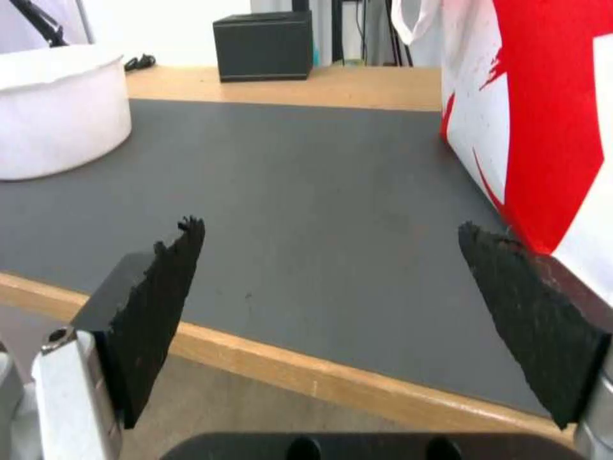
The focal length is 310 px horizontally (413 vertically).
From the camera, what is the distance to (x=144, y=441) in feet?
3.51

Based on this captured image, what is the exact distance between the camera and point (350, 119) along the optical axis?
1.654ft

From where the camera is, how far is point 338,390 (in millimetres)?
203

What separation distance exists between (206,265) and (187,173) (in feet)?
0.53

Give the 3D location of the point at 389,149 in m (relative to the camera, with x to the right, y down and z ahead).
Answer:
(0.110, -0.077, 0.421)

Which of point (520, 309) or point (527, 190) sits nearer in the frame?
point (520, 309)

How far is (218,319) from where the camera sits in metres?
0.24

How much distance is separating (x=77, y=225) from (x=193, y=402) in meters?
0.98

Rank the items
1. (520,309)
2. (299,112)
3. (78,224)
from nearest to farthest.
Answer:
(520,309)
(78,224)
(299,112)

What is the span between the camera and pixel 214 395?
1.18 metres

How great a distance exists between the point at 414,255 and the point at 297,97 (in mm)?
404

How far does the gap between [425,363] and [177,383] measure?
4.102ft

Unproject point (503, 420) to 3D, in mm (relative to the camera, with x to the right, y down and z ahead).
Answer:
(111, 84, 175)

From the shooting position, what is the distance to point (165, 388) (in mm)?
1209

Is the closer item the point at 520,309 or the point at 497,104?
the point at 520,309

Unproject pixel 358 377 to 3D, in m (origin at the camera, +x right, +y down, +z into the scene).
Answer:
(0.032, 0.073, 0.197)

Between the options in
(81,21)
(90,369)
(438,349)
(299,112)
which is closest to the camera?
(90,369)

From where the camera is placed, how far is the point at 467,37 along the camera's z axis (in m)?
0.29

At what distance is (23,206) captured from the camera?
37.2cm

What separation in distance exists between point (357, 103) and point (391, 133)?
121 mm

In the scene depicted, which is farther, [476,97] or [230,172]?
[230,172]

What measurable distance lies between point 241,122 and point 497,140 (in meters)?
0.39

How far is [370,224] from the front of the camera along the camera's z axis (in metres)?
0.31
